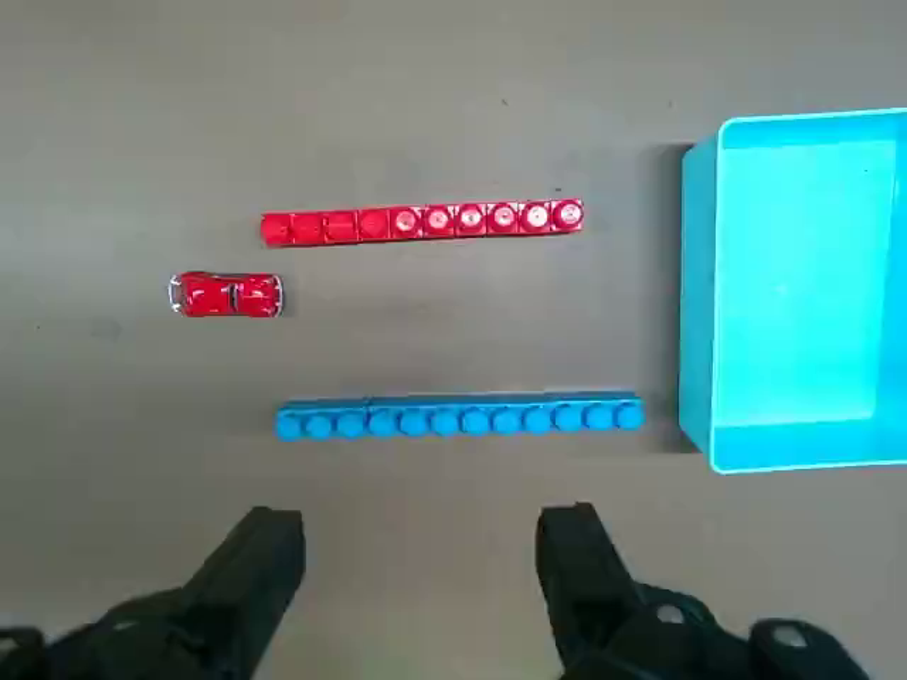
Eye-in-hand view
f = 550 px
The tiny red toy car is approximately 4.2 centimetres in width.
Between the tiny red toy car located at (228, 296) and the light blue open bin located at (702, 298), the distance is 47.2 centimetres.
